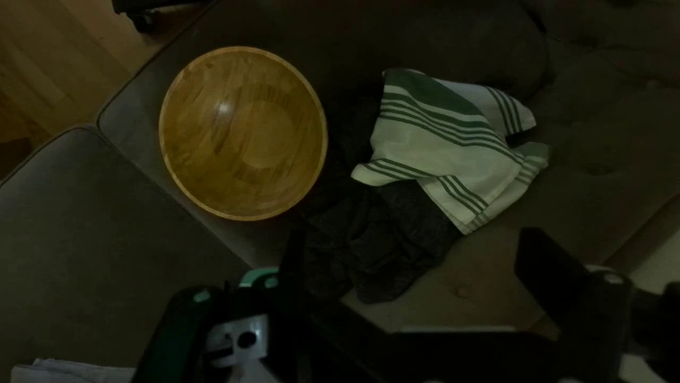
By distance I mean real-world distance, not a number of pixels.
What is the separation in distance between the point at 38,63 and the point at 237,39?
2.414 feet

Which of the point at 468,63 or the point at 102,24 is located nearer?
the point at 468,63

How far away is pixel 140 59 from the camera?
3.647ft

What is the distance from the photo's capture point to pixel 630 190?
2.188ft

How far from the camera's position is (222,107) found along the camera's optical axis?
2.389ft

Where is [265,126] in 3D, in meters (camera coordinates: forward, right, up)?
(0.752, -0.149, 0.129)

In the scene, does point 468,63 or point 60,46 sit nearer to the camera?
point 468,63

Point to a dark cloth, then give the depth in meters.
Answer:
(371,244), 0.711 meters

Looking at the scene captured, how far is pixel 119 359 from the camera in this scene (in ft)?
2.611

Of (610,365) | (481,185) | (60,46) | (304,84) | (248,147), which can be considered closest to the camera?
(610,365)

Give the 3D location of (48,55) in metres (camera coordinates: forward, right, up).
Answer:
(1.085, -0.817, 0.386)

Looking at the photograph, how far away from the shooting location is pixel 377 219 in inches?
27.87

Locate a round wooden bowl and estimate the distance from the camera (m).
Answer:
(245, 133), 0.757 m

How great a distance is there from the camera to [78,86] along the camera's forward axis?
110.6 cm

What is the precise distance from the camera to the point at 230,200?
0.706 metres

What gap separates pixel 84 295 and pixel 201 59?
0.530m

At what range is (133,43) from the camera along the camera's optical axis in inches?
43.44

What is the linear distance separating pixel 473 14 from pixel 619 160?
38.2 centimetres

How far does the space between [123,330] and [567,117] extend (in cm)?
98.7
